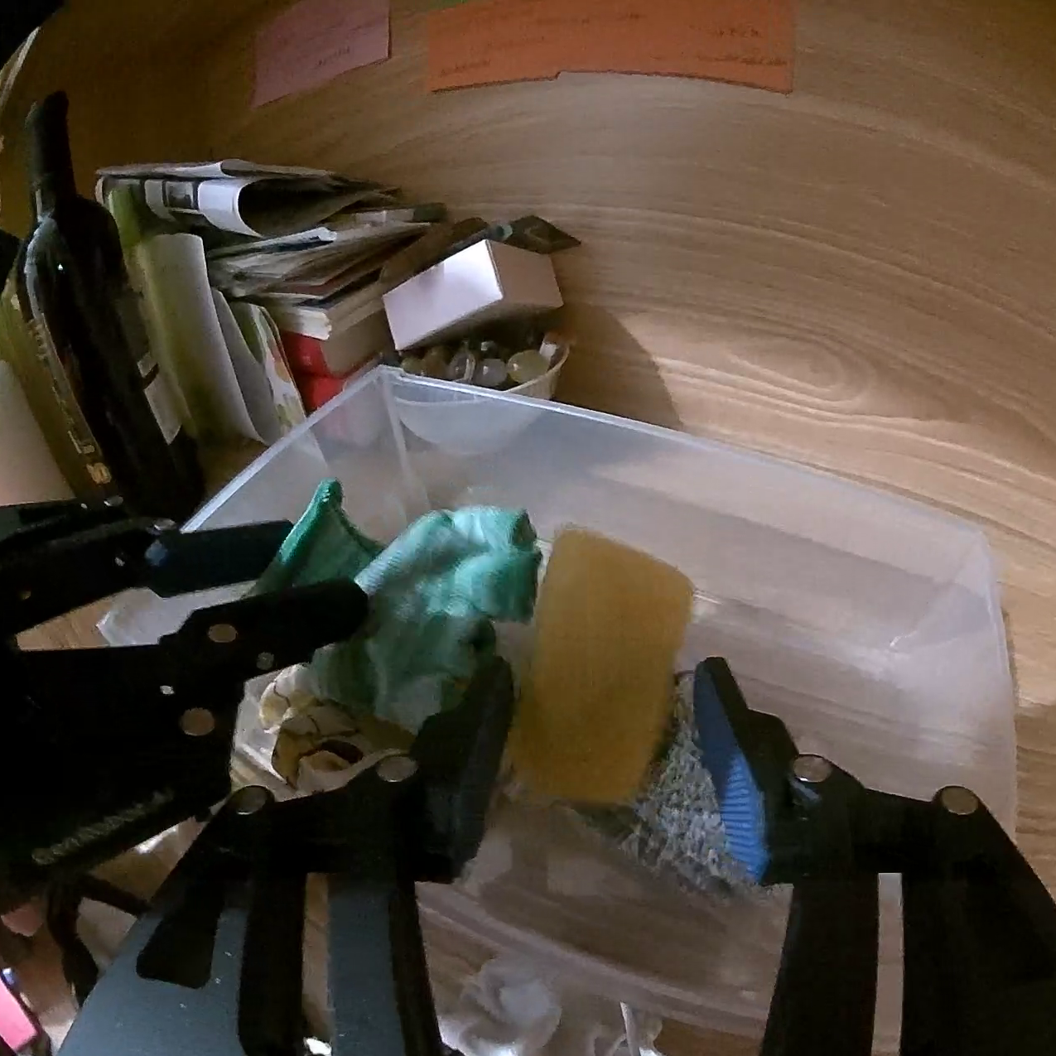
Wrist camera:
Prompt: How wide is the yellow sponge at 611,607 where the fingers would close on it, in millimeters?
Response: 40 mm

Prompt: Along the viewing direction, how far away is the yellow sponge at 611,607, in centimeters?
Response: 14.3 cm

